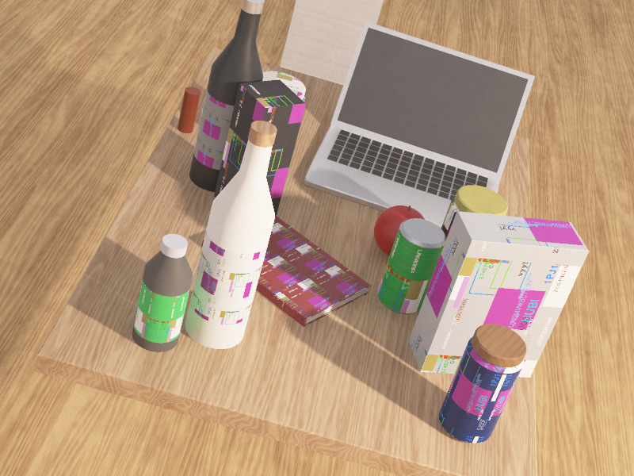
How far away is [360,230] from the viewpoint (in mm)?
1708

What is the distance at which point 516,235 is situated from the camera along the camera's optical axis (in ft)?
4.536

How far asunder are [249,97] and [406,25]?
9.439 ft

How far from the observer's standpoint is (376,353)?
1.476 metres

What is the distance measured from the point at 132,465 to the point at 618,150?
2316 mm

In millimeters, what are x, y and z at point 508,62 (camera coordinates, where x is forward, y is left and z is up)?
(4288, -729, 668)

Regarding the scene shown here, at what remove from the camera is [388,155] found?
6.209ft

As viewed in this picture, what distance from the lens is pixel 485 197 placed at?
1.584m

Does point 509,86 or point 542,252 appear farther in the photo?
point 509,86

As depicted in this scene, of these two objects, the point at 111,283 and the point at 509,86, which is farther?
the point at 509,86

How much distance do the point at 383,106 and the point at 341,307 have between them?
51.1 cm

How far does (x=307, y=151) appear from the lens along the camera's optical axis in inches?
73.32

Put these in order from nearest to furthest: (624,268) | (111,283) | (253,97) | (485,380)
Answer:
(485,380) < (111,283) < (253,97) < (624,268)

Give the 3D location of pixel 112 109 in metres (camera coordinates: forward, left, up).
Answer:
(3.294, 0.599, 0.374)

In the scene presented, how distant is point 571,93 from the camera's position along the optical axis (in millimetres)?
4194

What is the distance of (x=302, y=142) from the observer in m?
1.884

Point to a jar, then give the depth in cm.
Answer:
(483, 383), 131.9 cm

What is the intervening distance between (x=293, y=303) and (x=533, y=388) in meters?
0.338

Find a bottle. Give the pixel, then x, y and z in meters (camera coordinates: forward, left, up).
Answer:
(224,95), at (1.606, 0.132, 0.203)
